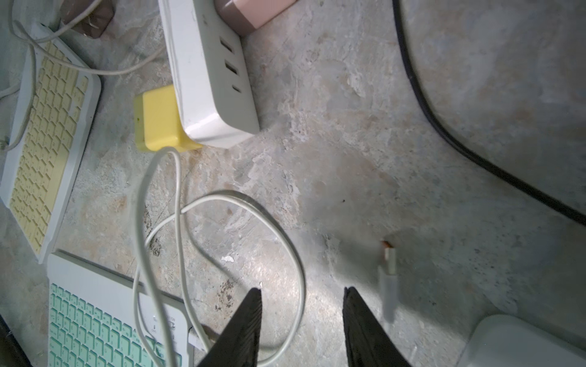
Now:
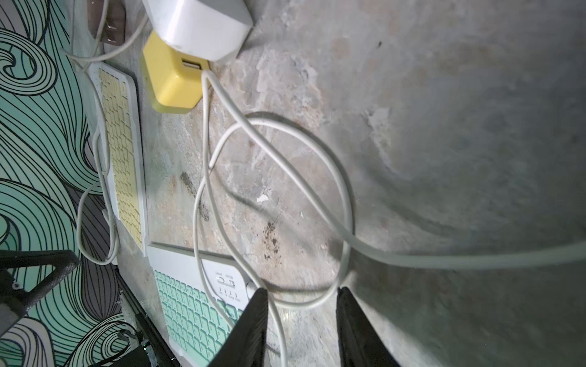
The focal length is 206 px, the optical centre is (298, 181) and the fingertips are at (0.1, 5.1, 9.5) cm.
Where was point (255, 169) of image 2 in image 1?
[227, 233]
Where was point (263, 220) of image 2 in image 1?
[222, 277]
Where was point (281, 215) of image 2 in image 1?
[242, 278]
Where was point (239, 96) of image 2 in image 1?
[229, 170]
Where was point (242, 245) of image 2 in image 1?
[193, 290]
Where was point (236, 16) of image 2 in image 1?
[248, 130]
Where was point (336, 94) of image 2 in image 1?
[309, 213]
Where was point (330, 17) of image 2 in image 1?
[317, 164]
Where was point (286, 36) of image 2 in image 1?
[283, 155]
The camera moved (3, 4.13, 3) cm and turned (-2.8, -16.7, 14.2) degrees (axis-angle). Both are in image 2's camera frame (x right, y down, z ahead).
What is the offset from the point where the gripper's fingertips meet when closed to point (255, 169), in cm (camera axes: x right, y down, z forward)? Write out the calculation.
In image 1: (227, 233)
Lens distortion: small, but non-square pixels can throw off triangulation
Depth by eye ≈ 13.0 cm
Right of the camera = (x − centre x) × depth / focal length = (255 − 298) × 13.0 / 206 = -2.7 cm
Down from the camera = (y − centre y) × depth / focal length = (169 − 181) × 13.0 / 206 = -0.8 cm
Offset = (right, down, depth) − fingertips = (-2.7, -0.8, 13.0) − (0.1, 5.1, 9.5) = (-2.8, -5.9, 3.5) cm
Would closing now pinch that exact spot? no
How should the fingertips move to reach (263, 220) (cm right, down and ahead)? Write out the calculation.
In image 1: (222, 277)
Lens distortion: small, but non-square pixels can throw off triangulation
Depth by eye ≈ 13.4 cm
Right of the camera = (x − centre x) × depth / focal length = (263 − 298) × 13.4 / 206 = -2.3 cm
Down from the camera = (y − centre y) × depth / focal length = (220 − 181) × 13.4 / 206 = 2.5 cm
Offset = (right, down, depth) − fingertips = (-2.3, 2.5, 13.4) − (0.1, 5.1, 9.5) = (-2.4, -2.6, 3.9) cm
Would closing now pinch that exact spot? no
